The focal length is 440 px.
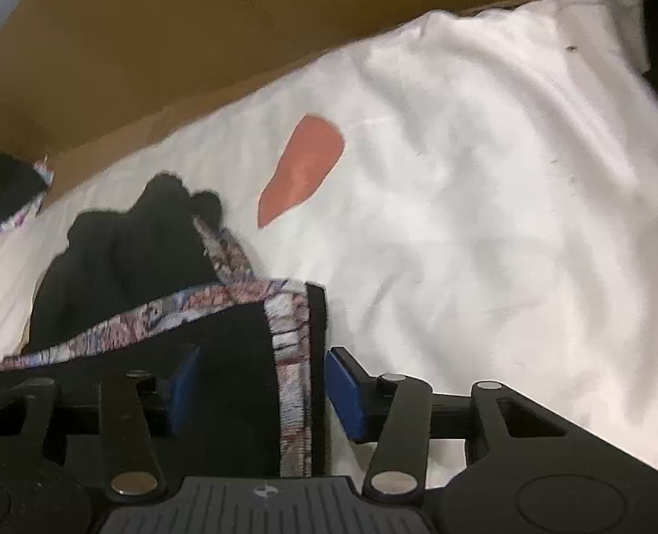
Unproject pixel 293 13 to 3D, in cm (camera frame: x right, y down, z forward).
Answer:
(-2.4, -21.5, 33.2)

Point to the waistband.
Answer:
(291, 383)

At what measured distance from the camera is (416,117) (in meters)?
0.243

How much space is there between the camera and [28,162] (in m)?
0.687

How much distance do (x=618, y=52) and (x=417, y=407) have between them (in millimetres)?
220

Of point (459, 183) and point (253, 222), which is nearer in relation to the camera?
point (459, 183)

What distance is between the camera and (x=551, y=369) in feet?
0.515

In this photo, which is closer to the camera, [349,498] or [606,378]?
[349,498]

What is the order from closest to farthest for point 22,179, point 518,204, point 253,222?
point 518,204 → point 253,222 → point 22,179

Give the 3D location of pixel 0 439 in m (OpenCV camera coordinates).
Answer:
(-0.053, 0.030, 0.054)

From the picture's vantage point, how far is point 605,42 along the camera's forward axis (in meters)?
0.187

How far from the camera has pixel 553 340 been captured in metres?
0.162

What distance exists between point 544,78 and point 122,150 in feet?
1.579

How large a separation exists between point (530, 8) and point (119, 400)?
306 millimetres

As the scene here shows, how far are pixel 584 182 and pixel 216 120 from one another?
30.7 cm

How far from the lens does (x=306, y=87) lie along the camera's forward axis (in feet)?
1.025

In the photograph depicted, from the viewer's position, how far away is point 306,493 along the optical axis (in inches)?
2.23

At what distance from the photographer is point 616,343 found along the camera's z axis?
0.145 meters
